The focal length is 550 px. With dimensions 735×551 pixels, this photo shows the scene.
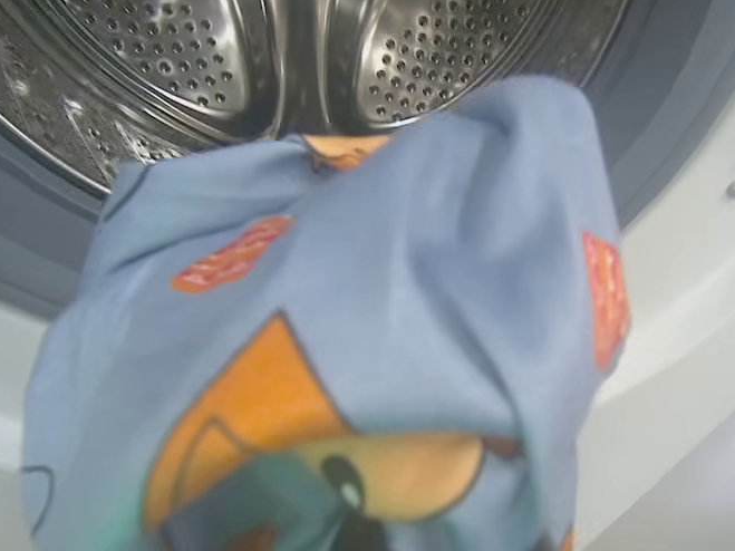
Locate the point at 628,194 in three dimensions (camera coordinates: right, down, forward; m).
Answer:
(0.108, -0.034, 0.217)

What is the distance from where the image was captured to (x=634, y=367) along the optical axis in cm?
26.5

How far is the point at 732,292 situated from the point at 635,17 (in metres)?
0.129

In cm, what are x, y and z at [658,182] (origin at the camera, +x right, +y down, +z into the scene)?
(11.7, -3.8, 21.0)

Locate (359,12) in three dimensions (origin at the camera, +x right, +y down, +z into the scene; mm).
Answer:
(-5, -234, 521)

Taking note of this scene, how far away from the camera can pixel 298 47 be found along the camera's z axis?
1.742 ft

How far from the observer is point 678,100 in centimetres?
19.1

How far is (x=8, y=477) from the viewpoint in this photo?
29.4 cm

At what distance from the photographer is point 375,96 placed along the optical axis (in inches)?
22.08

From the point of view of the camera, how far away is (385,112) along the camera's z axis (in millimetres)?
570

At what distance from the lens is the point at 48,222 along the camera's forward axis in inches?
10.03

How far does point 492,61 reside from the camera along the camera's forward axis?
21.24 inches

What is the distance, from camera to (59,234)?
255 mm
